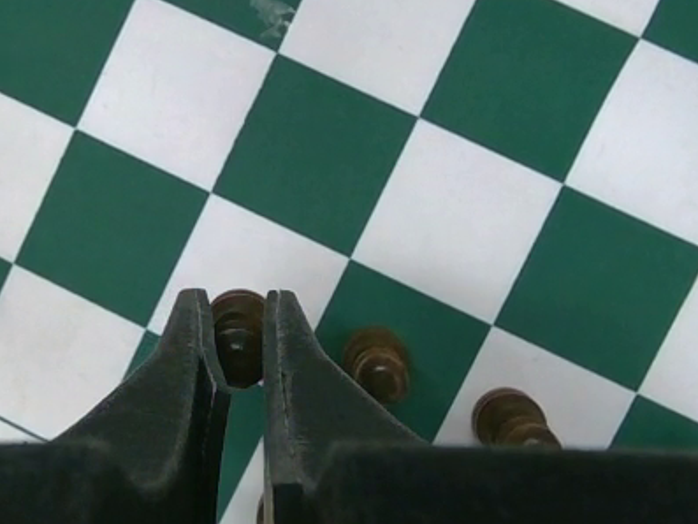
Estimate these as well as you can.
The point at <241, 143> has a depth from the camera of 18 cm.
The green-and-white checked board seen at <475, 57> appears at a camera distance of 18 cm.
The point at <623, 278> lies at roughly 19 cm from the camera.
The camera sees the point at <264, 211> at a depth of 18 cm.
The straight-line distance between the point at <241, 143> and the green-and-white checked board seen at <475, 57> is 6 cm.
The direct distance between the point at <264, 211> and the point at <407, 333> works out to 4 cm.
